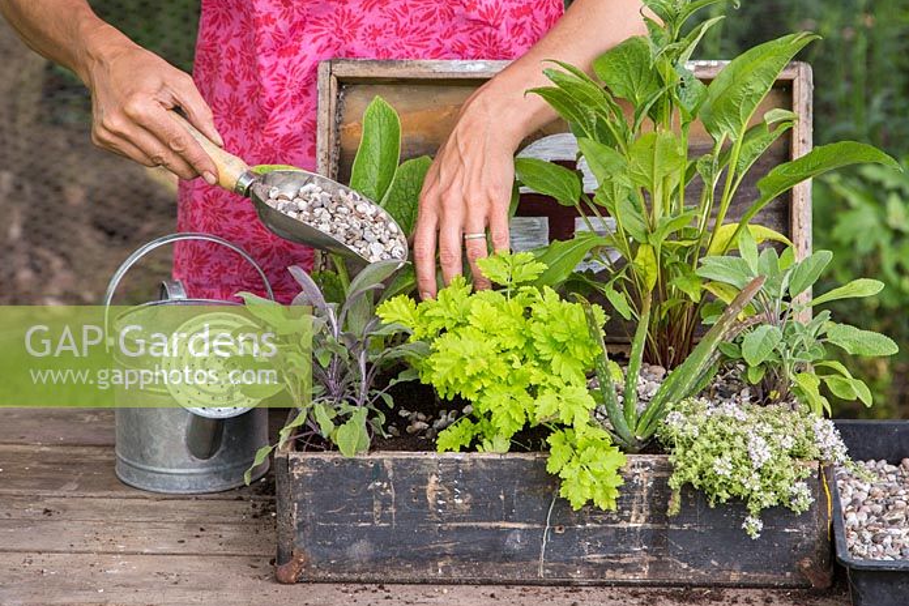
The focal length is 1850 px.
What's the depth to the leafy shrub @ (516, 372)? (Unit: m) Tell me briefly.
Around 1.43 metres.
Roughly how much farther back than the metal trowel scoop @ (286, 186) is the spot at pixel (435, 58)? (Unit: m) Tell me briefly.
0.26 metres farther.
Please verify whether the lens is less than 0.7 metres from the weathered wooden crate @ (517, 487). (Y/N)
N
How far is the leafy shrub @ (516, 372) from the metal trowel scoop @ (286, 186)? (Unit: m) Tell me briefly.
About 0.28 metres apart.
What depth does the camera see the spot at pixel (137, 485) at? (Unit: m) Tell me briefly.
Estimated at 1.62 metres.
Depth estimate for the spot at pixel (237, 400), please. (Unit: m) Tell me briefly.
Close to 1.57 metres.
